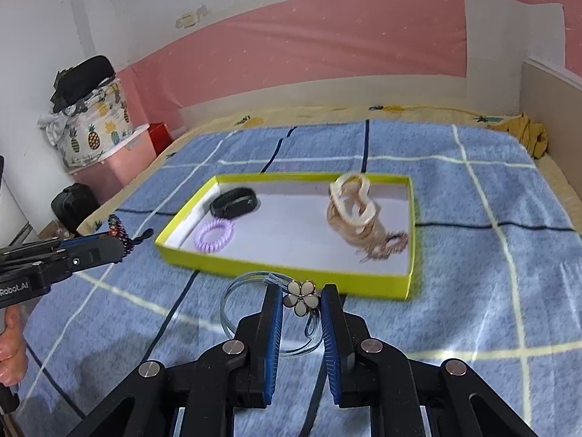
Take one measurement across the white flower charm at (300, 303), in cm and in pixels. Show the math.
Actual size ≈ 1.5 cm
Endpoints: (300, 316), (301, 283)
Size in pixels = sqrt((301 - 300)^2 + (316 - 283)^2) = 33 px
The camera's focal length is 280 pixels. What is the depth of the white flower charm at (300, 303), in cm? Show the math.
Distance from the camera = focal length * actual size / size in pixels = 280 * 1.5 / 33 = 12.7 cm
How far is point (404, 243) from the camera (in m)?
0.267
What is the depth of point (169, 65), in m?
1.436
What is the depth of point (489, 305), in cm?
19.0
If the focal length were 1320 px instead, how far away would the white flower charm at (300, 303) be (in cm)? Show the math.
Distance from the camera = focal length * actual size / size in pixels = 1320 * 1.5 / 33 = 60.0 cm
